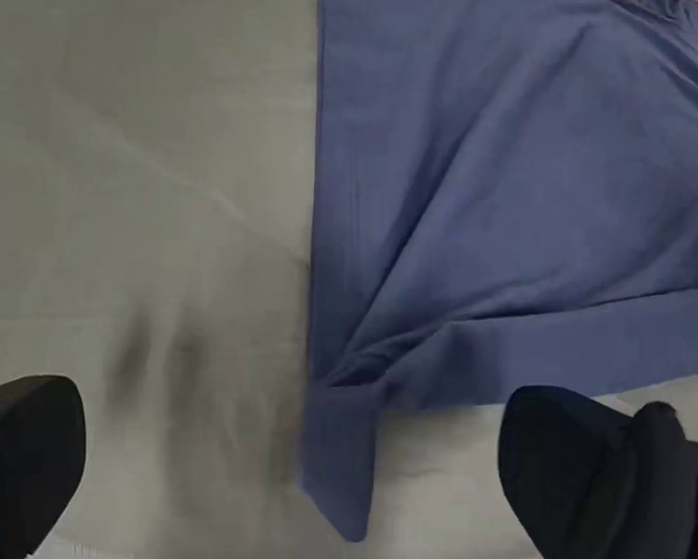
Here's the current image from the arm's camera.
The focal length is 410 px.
Operator: What's the distance to the surface at column 52, row 9 from the camera position?
1: 0.423 m 2: 0.276 m 3: 0.648 m
Robot: 2
Operator: So which is further, the surface at column 289, row 169 or the surface at column 390, row 542?
1: the surface at column 289, row 169 2: the surface at column 390, row 542
Robot: 1
Operator: closer one? the surface at column 429, row 314 / the surface at column 369, row 146
1: the surface at column 429, row 314 2: the surface at column 369, row 146
Robot: 1
Operator: Let me know the depth of the surface at column 164, row 443.
1: 0.034 m 2: 0.317 m 3: 0.072 m 4: 0.151 m
Robot: 4
